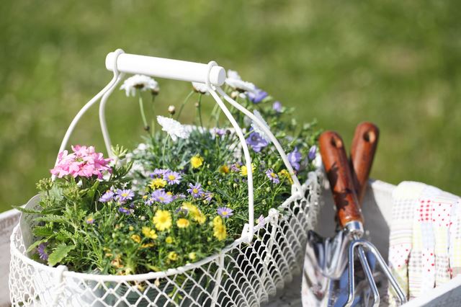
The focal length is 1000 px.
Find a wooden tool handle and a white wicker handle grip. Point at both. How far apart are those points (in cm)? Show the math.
Wooden tool handle: at (339, 177), depth ~ 126.6 cm
White wicker handle grip: at (165, 68), depth ~ 109.3 cm
Difference across the image ~ 24.3 cm
Depth difference = 126.6 - 109.3 = 17.3 cm
Total distance = sqrt(difference across the image**2 + depth difference**2) = sqrt(24.3**2 + 17.3**2) = 29.8 cm
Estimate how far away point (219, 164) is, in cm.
121.7
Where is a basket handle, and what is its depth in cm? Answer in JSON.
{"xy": [185, 75], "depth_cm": 108.5}
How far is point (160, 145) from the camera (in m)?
1.260
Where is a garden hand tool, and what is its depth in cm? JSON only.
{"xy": [350, 218], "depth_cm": 123.4}
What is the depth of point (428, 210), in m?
1.197
